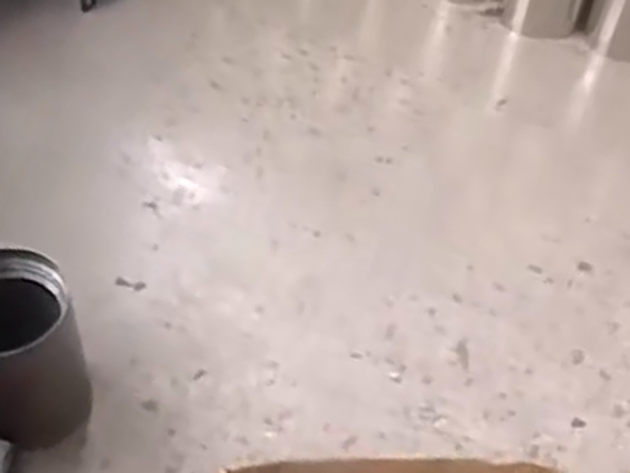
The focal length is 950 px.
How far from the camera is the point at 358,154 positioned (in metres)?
1.203

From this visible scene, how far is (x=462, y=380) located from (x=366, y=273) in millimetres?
158

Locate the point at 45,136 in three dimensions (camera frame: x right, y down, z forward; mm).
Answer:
(-338, -126, 1168)

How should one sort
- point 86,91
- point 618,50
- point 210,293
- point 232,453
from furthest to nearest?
point 618,50
point 86,91
point 210,293
point 232,453

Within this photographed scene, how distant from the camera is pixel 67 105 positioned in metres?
1.205

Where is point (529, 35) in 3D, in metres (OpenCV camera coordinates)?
(0.305, -0.288, 1.395)

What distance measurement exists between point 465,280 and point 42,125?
554mm

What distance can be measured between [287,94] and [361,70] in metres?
0.116

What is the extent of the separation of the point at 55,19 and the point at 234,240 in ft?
1.533

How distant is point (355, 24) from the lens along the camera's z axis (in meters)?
1.489

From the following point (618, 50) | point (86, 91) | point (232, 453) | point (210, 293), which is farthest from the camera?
point (618, 50)

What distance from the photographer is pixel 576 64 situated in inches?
54.78

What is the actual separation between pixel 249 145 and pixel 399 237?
23.2cm

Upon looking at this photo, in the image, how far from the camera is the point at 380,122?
125.1cm

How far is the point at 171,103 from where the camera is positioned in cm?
124.5

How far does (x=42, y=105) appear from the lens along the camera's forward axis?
3.932ft

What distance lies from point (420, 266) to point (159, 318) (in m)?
0.300

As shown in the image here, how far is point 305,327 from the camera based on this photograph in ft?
3.372

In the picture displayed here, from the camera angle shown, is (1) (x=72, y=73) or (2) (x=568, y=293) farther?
(1) (x=72, y=73)

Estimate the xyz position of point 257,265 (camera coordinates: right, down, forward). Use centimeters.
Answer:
(-6.5, 3.3, 107.5)

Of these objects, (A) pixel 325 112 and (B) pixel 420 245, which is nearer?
(B) pixel 420 245

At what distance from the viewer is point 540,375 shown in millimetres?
1021
